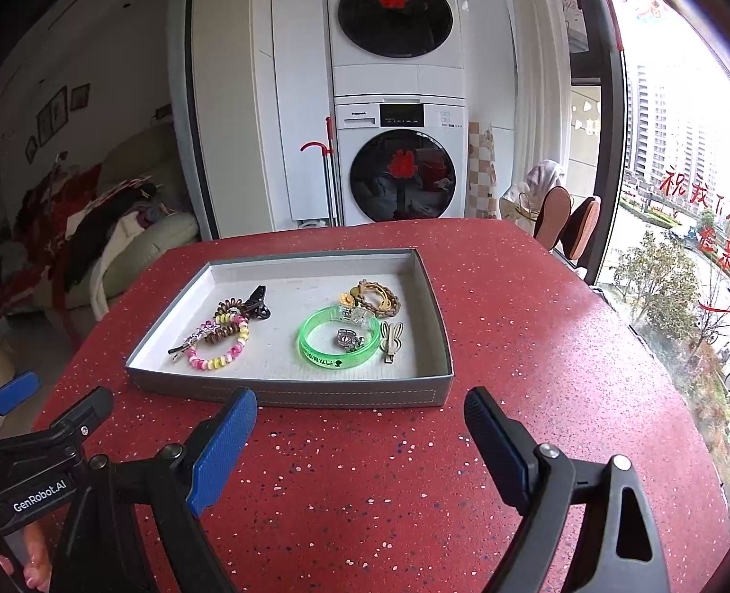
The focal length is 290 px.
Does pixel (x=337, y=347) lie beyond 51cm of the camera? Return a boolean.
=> False
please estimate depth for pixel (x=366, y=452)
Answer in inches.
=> It's about 7.1in away.
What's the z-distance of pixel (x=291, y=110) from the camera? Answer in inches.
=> Approximately 44.2in.
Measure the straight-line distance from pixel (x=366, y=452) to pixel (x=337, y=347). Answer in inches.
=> It comes to 4.2in.
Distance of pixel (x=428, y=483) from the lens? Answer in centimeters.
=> 15.7cm, roughly.
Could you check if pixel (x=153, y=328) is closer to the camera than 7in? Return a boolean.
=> False
